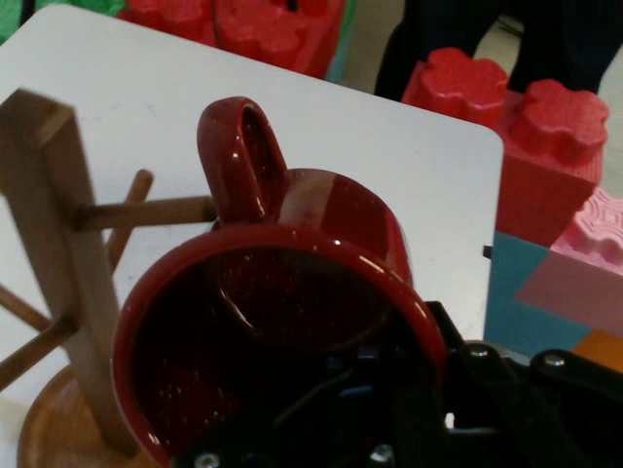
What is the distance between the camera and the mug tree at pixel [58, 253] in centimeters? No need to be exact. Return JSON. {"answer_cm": 24}
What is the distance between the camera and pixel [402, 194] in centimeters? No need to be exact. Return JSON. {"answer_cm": 62}
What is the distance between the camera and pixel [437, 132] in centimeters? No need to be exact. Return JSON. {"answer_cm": 69}
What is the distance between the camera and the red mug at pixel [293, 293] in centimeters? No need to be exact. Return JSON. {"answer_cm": 21}
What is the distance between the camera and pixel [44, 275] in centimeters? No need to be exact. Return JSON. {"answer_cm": 25}
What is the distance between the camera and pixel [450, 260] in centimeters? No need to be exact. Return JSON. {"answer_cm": 58}
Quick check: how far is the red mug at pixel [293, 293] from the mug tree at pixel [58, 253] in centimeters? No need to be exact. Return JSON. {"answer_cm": 10}
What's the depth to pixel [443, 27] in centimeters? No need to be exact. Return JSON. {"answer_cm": 93}
